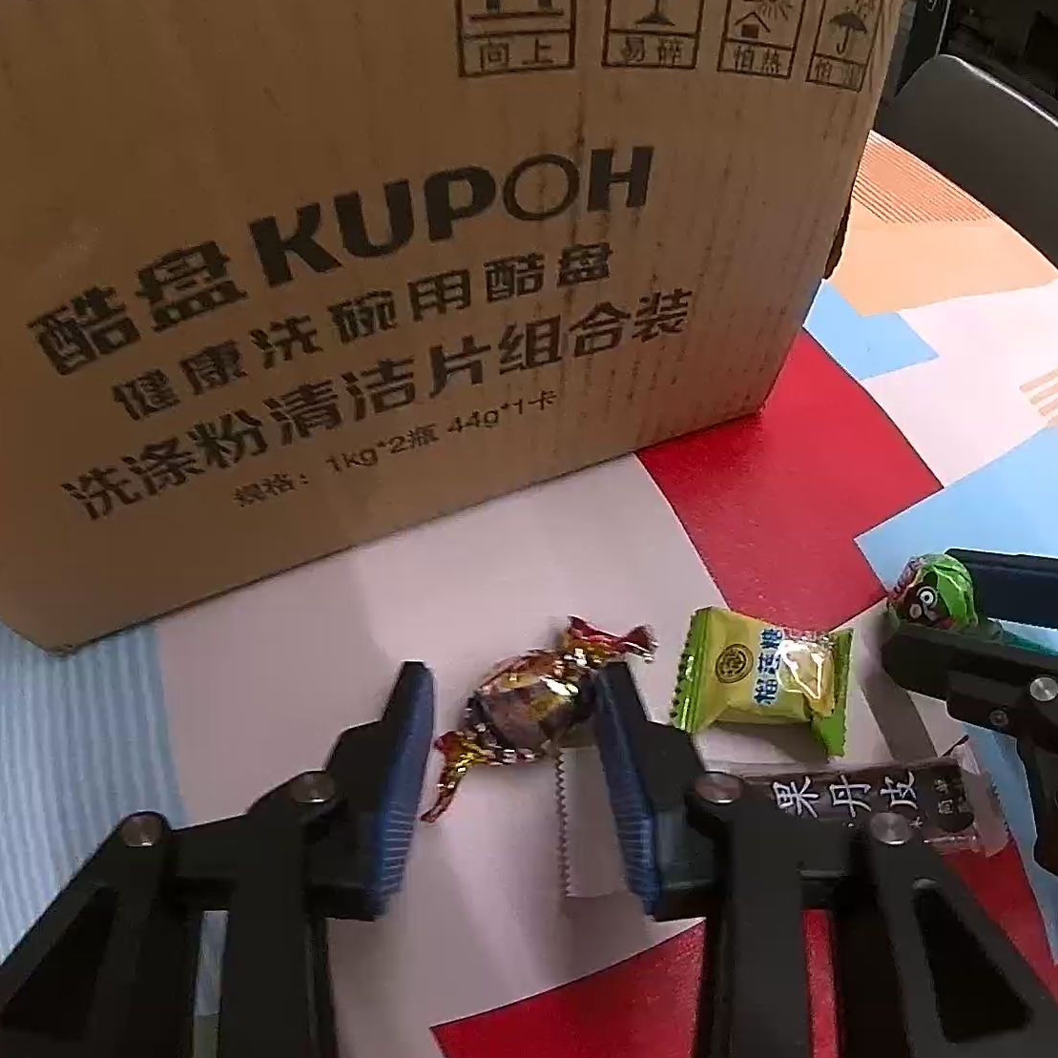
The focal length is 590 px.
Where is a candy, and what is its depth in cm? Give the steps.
Location: (528, 701)
Edge pixels: (487, 675), (558, 746)
Apparent size = sqrt((558 - 487)^2 + (746 - 675)^2) = 100 px
Real size ≈ 2.0 cm
Distance from the camera = focal length * real size / apparent size = 590 * 2.0 / 100 = 11.8 cm
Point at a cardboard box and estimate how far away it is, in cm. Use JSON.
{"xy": [236, 232], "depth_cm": 6.6}
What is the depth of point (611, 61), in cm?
6.3
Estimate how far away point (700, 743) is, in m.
0.119
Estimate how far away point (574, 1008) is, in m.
0.090
